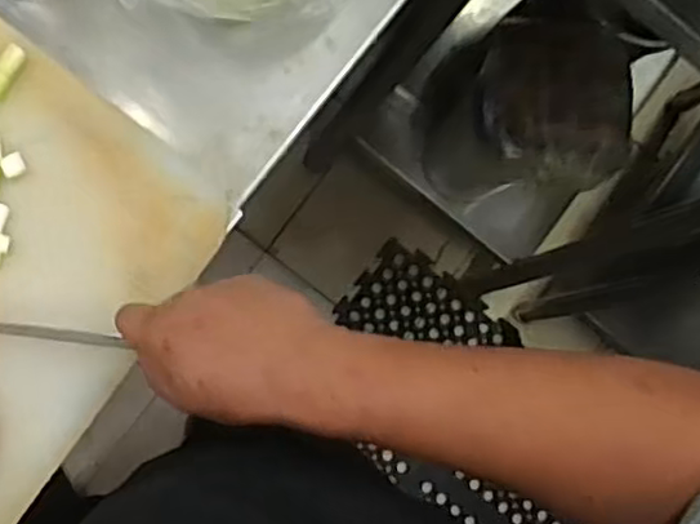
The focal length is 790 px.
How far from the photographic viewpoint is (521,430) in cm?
39.7

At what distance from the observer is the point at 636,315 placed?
1.490m

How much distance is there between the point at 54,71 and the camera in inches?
20.48

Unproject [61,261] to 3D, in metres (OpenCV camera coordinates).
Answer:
(-0.192, -0.001, 0.502)

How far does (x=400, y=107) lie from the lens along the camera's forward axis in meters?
1.316

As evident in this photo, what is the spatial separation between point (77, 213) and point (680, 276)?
3.545 feet

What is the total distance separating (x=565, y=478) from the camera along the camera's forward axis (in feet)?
1.284

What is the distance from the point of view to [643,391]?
385 mm

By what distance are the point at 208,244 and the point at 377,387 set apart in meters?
0.186

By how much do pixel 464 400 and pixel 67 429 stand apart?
0.831 ft

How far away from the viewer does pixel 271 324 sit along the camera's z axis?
1.373ft

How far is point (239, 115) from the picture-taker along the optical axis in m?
0.589

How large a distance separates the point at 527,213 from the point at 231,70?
0.812 metres

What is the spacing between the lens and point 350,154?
4.747ft

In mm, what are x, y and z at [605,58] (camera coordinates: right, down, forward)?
(315, -253, 1164)

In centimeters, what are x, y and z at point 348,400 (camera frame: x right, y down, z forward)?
(-0.3, 7.2, 40.6)
